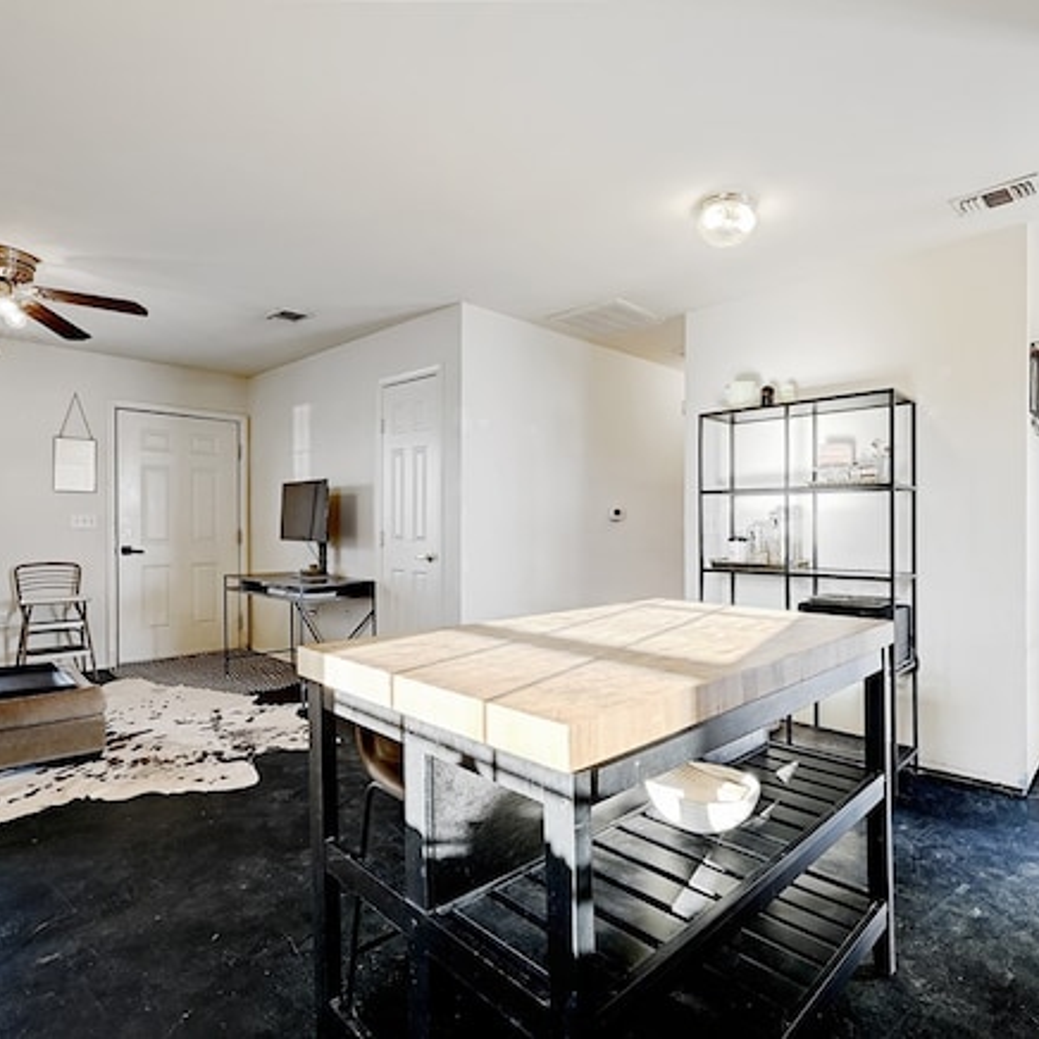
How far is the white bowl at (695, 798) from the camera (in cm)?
149.3
